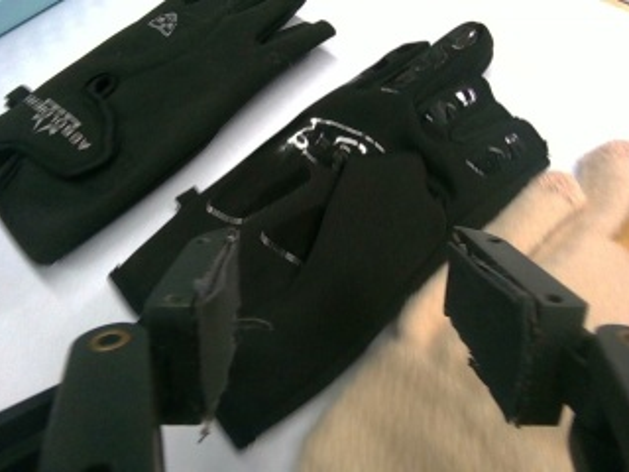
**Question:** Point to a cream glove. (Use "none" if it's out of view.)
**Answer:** (441, 392)

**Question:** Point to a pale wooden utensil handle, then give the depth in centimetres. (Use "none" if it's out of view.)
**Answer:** none

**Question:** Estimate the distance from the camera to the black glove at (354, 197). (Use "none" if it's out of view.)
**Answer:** roughly 17.1 centimetres

